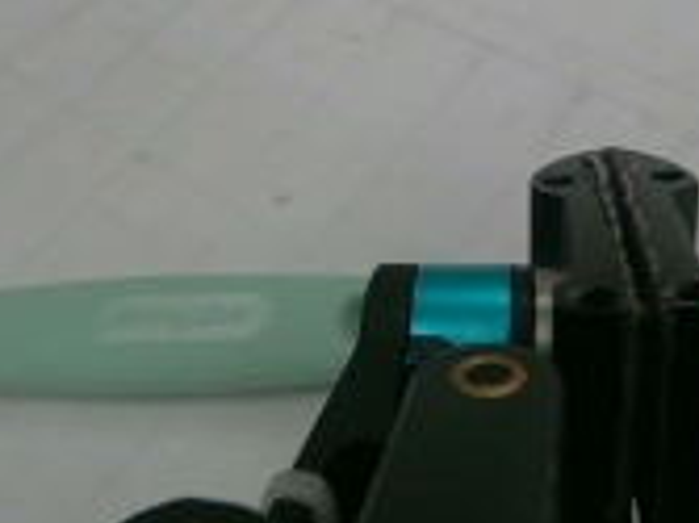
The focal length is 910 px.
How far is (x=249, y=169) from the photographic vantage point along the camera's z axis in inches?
6.01

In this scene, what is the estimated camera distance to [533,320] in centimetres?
7.9

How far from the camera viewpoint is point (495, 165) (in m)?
0.14

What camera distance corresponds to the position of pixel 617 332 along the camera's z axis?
7.2 cm

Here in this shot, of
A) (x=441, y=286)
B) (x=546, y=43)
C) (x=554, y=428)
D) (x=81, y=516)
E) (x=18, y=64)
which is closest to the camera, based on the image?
(x=554, y=428)

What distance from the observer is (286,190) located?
0.15 metres

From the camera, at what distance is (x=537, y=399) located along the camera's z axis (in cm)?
6.5

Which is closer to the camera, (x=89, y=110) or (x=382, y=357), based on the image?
(x=382, y=357)

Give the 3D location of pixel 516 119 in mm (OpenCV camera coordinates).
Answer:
(27, -23, 144)

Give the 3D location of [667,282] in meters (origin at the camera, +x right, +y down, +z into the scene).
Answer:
(0.026, 0.002, 0.073)

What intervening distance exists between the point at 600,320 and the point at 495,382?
0.01m

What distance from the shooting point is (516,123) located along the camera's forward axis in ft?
0.47

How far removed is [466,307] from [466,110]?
0.07 metres

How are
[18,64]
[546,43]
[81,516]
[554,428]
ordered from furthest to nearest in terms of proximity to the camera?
[18,64], [546,43], [81,516], [554,428]

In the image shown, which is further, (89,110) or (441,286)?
(89,110)

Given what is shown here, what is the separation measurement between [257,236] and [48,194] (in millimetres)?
39

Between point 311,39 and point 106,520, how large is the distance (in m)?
0.09

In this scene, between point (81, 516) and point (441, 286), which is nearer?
point (441, 286)

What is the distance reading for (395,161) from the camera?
0.15 meters

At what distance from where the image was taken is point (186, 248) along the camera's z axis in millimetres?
147

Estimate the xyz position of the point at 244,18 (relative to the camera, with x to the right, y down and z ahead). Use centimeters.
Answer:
(-1.9, -4.5, 17.2)
